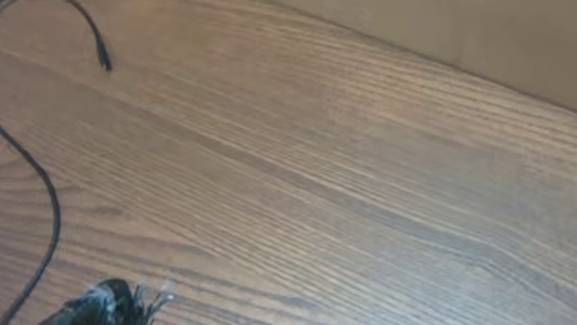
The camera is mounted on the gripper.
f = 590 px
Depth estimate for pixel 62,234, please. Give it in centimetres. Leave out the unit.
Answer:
54.5
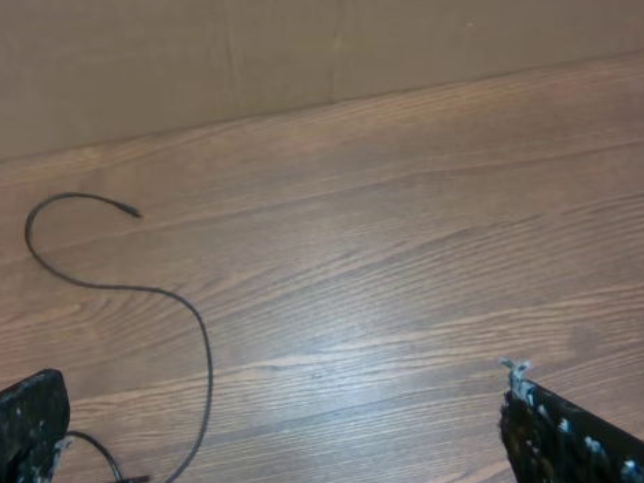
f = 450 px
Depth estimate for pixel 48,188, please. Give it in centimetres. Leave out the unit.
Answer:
63.3
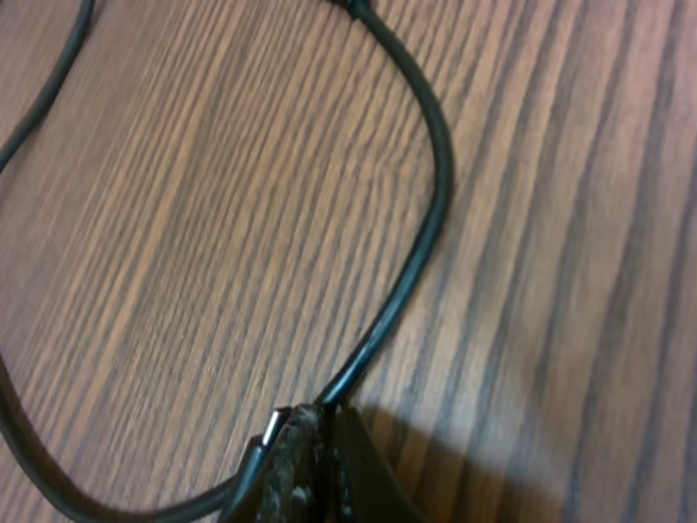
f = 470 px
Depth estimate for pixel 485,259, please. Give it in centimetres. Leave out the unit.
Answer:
10.6
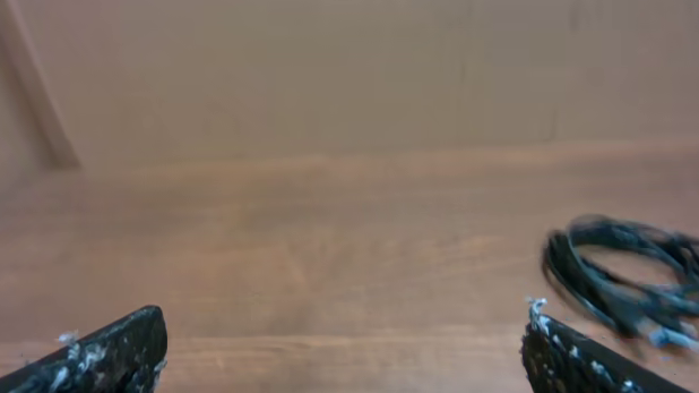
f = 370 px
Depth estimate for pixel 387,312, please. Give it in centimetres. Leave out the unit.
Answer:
31.6
